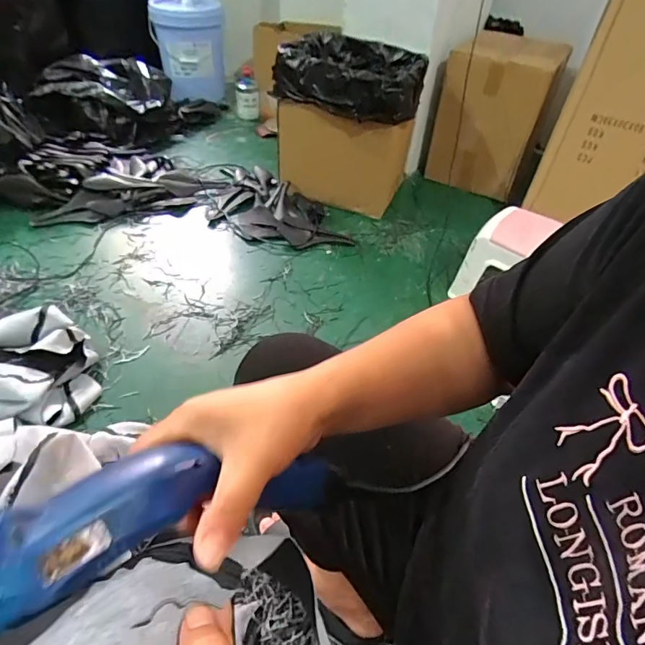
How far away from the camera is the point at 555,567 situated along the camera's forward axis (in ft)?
0.721

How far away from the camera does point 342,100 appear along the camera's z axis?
1.257m

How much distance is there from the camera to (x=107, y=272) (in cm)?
120.3

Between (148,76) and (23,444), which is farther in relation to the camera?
(148,76)

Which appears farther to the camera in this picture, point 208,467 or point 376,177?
point 376,177

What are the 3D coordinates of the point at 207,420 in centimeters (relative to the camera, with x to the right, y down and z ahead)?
(-6.8, 5.7, 26.7)

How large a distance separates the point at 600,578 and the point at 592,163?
1346 mm

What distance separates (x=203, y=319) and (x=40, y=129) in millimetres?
1014

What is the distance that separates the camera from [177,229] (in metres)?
1.374

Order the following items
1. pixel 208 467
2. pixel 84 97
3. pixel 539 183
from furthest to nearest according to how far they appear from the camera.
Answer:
pixel 84 97 → pixel 539 183 → pixel 208 467

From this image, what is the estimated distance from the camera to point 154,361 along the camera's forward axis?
1.011 meters

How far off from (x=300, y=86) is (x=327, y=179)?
0.366 m

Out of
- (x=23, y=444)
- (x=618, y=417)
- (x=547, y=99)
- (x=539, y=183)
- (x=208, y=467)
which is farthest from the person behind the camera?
(x=547, y=99)

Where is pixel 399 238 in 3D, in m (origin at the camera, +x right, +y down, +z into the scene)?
(0.238, -0.260, 1.409)

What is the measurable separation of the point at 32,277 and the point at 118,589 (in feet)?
3.833

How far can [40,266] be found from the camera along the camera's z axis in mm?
1190

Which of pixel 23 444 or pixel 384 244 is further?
pixel 384 244

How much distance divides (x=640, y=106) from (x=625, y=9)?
0.243 meters

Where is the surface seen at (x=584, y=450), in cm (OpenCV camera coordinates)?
(12.7, 6.2, 22.0)

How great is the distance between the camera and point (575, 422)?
22.8 centimetres

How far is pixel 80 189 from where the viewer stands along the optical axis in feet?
4.394

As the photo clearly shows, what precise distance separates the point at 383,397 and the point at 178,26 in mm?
2036

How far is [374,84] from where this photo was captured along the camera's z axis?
47.01 inches
